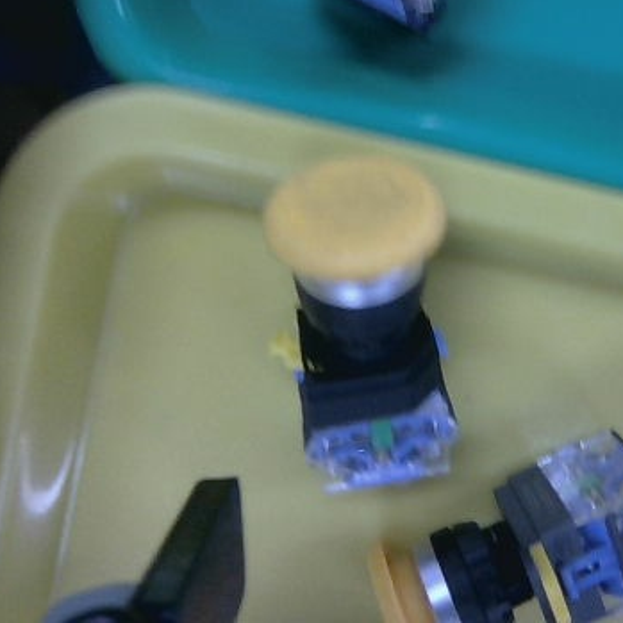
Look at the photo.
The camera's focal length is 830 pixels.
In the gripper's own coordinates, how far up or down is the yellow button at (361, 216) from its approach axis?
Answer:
The gripper should go 52mm up.
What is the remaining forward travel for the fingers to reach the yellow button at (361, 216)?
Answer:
It's 17mm.
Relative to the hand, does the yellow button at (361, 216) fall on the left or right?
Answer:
Should be left.
